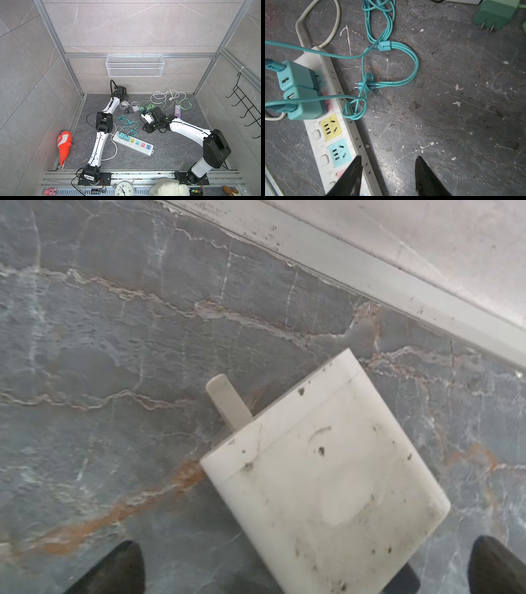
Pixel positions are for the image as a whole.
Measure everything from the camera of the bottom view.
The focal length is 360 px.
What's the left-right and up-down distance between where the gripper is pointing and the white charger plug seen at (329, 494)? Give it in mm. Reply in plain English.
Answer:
6 mm right and 12 mm up to line up with the white charger plug seen at (329, 494).
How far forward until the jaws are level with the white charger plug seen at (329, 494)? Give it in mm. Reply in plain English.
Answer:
11 mm along the approach axis.
